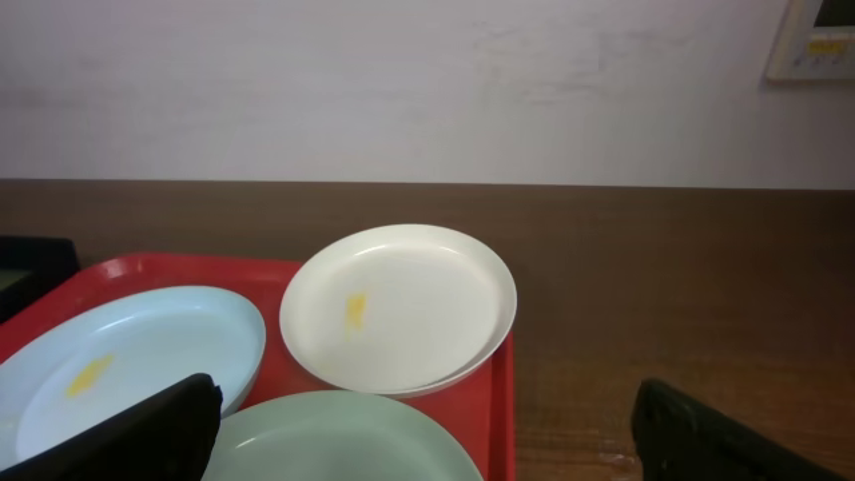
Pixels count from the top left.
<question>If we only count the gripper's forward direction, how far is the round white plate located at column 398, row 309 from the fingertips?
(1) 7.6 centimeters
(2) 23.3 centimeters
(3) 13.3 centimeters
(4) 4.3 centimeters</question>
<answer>(2) 23.3 centimeters</answer>
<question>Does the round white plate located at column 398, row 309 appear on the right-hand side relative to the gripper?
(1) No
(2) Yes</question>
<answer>(1) No</answer>
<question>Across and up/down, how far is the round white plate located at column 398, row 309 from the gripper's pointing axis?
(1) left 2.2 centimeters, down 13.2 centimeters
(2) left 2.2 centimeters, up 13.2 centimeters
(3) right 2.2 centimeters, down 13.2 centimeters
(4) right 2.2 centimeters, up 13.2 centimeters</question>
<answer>(1) left 2.2 centimeters, down 13.2 centimeters</answer>
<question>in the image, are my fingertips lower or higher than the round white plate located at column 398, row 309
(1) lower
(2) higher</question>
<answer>(1) lower</answer>
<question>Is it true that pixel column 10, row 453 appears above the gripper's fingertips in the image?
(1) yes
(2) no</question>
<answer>(2) no</answer>
